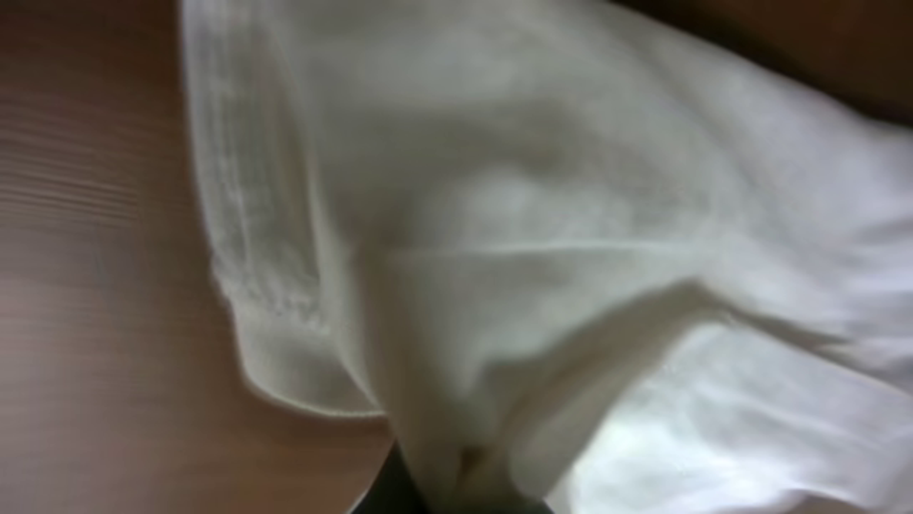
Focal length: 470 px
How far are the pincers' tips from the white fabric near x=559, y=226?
The gap is 6 cm.
